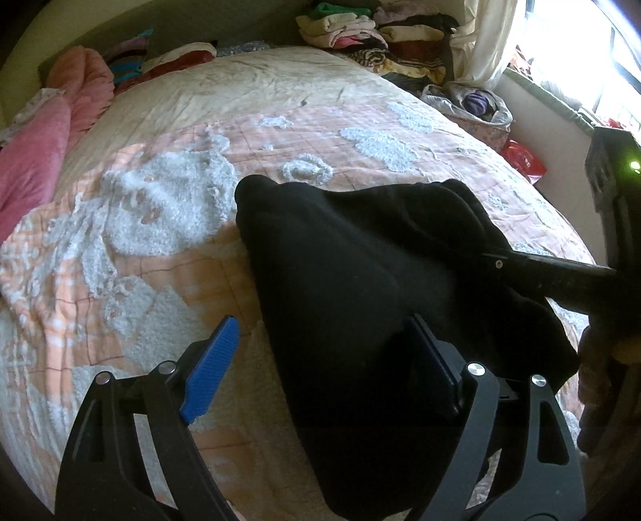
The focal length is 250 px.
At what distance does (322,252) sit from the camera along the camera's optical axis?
147 millimetres

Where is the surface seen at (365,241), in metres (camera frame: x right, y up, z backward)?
(0.030, 0.009, -0.163)

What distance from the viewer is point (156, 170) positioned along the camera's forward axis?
0.909 feet

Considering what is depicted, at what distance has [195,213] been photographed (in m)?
0.230

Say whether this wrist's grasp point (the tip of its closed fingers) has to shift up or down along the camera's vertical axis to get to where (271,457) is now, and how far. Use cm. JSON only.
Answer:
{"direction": "down", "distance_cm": 9.0}

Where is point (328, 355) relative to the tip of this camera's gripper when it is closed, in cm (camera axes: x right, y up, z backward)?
(0.4, -1.2, 2.2)

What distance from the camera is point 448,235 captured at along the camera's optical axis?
0.165 m

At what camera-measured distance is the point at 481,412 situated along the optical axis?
0.046 meters

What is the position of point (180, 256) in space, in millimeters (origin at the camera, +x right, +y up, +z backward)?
(-126, -1, -198)

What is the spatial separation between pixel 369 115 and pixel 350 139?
0.457ft

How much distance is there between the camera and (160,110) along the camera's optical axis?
46.9 centimetres

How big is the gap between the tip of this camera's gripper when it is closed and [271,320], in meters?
0.027

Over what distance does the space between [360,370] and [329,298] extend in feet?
0.133

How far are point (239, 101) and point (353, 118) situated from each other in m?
0.267

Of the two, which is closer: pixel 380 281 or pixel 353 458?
pixel 353 458

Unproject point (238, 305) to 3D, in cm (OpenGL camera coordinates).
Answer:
(-6.1, -3.8, -17.6)

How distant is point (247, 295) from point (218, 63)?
1259 millimetres

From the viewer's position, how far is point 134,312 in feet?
0.525

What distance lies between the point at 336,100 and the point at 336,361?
1.771 ft

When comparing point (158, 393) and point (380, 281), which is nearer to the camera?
point (158, 393)

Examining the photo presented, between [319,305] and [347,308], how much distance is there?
1.5cm

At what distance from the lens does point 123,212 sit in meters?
0.227

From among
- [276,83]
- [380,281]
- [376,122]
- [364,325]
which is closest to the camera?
[364,325]

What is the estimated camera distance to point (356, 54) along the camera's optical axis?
1012mm

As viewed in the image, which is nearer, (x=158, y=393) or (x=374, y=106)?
(x=158, y=393)

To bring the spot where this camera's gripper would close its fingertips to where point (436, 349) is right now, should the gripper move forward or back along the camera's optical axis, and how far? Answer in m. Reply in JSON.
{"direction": "back", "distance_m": 0.050}

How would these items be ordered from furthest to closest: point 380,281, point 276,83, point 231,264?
point 276,83 → point 231,264 → point 380,281
